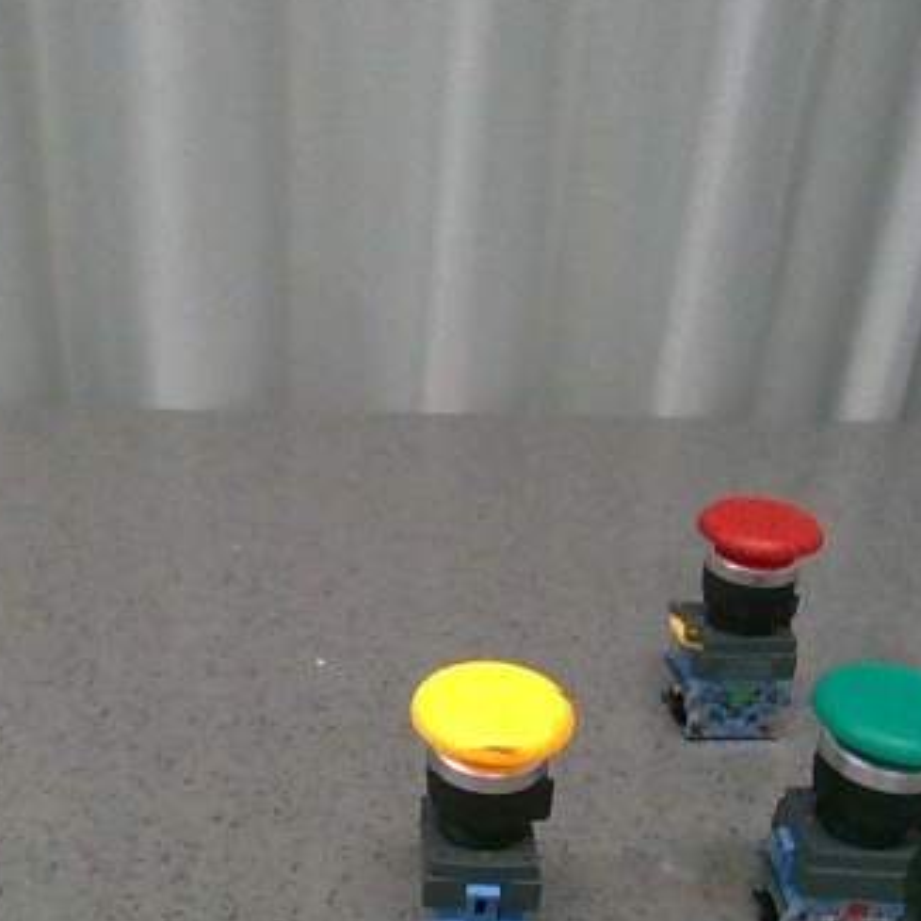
If the yellow button at (490,820) were shoved sideways into the green button at (871,820), which side of the yellow button at (490,820) would take the hit, right or left, as the camera sees it? Answer: right
Starting at the yellow button at (490,820) and applying the offset to the green button at (871,820) twice, on which side of the green button at (871,820) do you land, left or right? Answer: right
To get the red button at (744,617) closer to the gripper, should someone slide it left or right in the camera image? Answer: left
